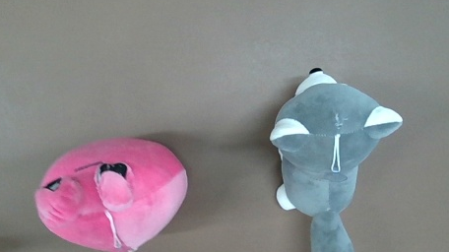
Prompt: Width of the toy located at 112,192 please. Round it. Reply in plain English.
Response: roughly 6 in

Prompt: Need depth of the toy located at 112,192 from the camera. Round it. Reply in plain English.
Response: It's about 15 in away.

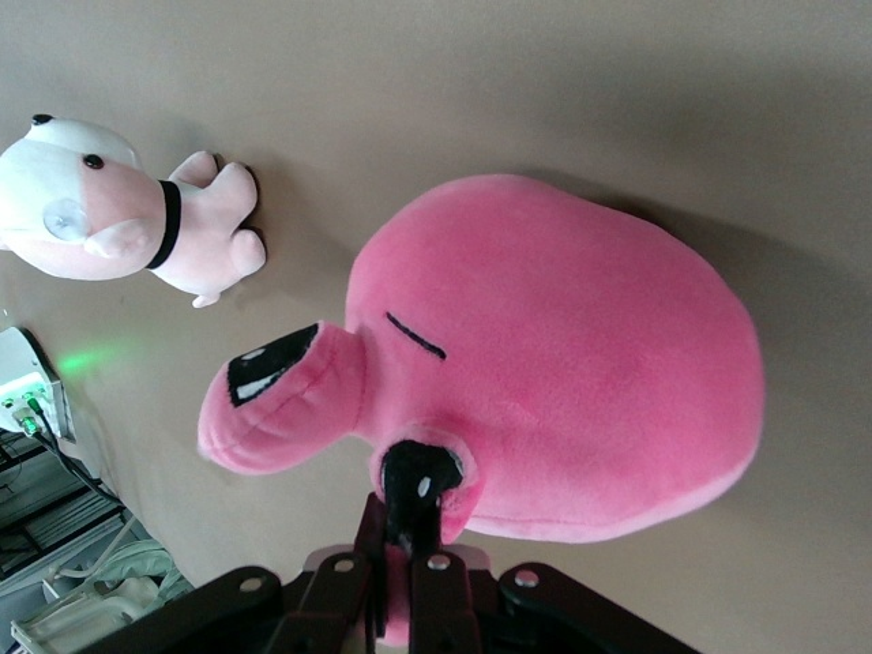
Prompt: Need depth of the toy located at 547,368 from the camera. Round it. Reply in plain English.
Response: It's about 7 in away.

